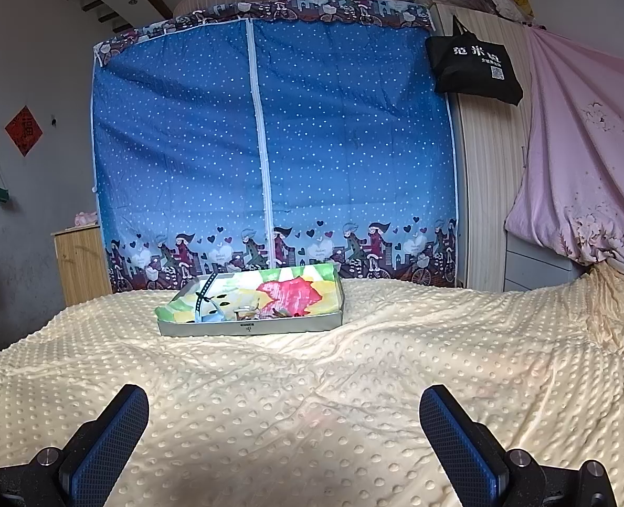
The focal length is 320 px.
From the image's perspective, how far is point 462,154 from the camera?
49.48 inches

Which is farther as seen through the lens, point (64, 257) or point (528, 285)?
point (64, 257)

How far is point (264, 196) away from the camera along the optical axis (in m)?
1.201

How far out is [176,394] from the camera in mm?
354

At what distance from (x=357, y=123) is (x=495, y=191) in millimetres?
684

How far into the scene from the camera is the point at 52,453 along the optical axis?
51 millimetres

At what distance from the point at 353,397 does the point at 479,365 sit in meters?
0.194

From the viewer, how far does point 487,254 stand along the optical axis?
131.3 cm

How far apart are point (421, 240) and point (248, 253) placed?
670mm

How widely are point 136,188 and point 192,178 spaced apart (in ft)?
0.870

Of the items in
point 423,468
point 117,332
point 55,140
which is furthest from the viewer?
point 55,140

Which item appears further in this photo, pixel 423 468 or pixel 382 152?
pixel 382 152

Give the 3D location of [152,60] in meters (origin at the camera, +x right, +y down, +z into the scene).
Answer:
(-0.669, -0.896, 1.125)

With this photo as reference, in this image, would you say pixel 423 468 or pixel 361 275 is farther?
pixel 361 275

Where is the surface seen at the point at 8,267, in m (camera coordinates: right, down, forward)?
(-2.179, 0.011, 1.564)

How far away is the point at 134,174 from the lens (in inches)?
47.16

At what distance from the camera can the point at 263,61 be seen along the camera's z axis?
3.714 feet

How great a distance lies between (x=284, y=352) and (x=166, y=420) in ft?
0.753

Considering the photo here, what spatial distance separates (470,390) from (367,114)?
3.490 ft

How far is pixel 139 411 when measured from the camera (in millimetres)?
84

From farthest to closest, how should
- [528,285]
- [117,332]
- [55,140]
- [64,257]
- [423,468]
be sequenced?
[55,140] > [64,257] > [528,285] > [117,332] > [423,468]

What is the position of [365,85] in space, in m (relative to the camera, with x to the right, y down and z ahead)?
(0.222, -0.670, 1.146)

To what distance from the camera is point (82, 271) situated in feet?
4.696
